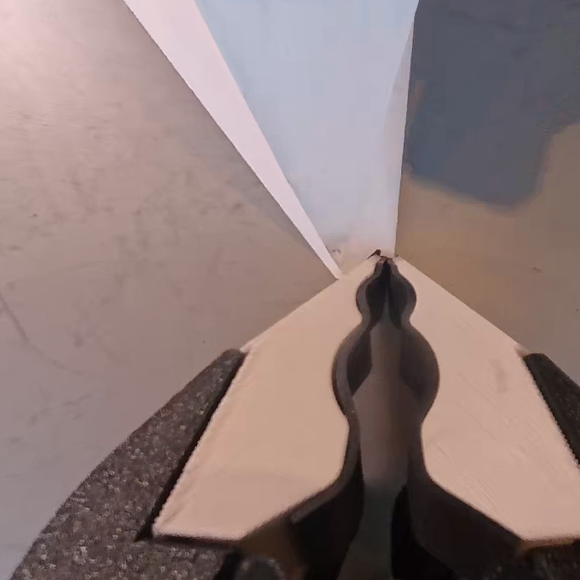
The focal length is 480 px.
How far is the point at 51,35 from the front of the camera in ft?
0.588

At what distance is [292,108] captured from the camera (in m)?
0.161

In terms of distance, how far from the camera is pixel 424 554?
13.0 centimetres

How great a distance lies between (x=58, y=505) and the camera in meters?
0.143

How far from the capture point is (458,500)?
0.063 meters

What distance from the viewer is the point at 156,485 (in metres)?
0.075

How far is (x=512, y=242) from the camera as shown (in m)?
0.151

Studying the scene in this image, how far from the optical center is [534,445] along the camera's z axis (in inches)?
2.72

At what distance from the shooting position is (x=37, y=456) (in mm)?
147
